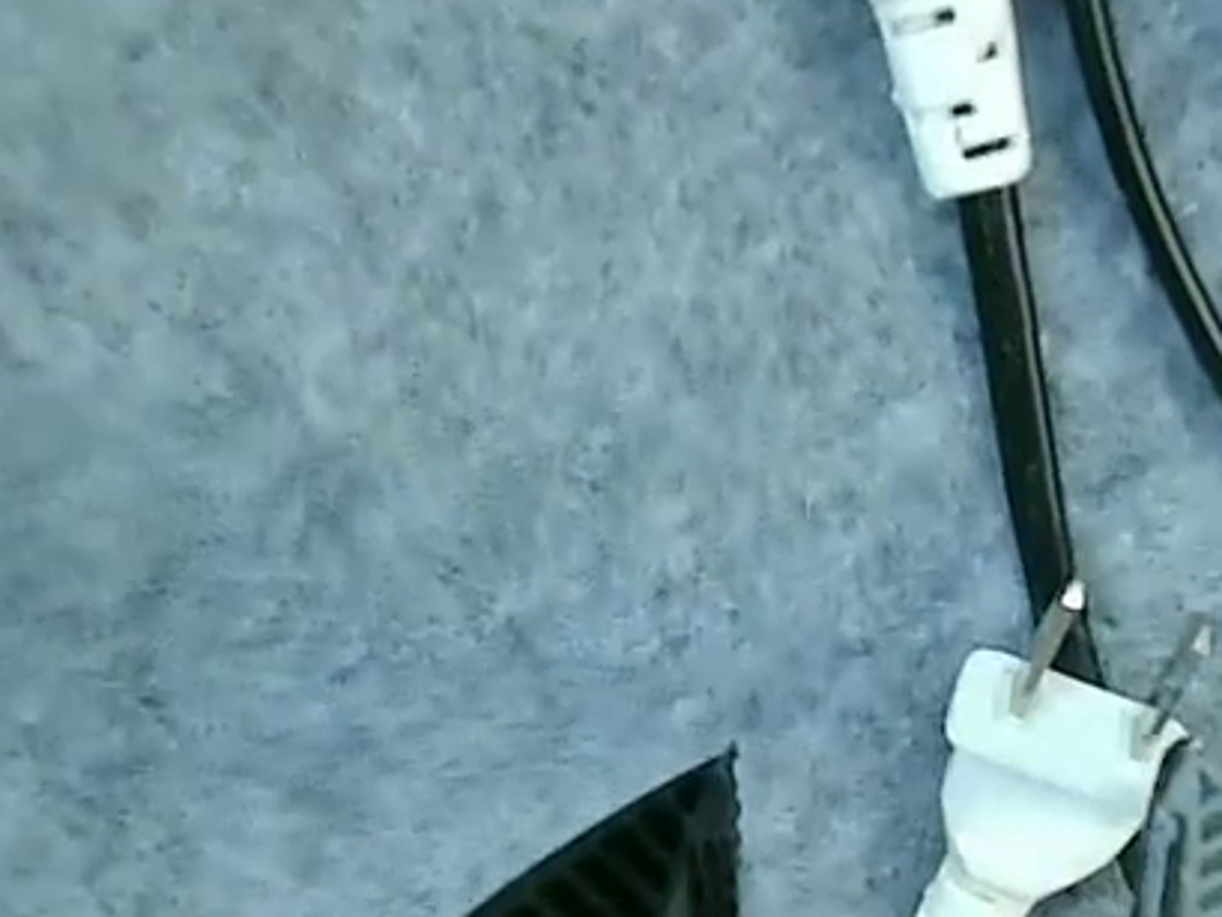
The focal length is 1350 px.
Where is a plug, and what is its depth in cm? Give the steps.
Pixel: (1056, 763)
Opposite edges: (948, 720), (1091, 873)
Size in the image = sqrt((1091 - 948)^2 + (873 - 720)^2) = 209 px
Real size ≈ 2.2 cm
Depth = focal length * real size / size in the image = 1350 * 2.2 / 209 = 14.2 cm
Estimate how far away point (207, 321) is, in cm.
13.8
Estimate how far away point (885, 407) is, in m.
0.138
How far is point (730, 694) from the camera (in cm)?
15.3
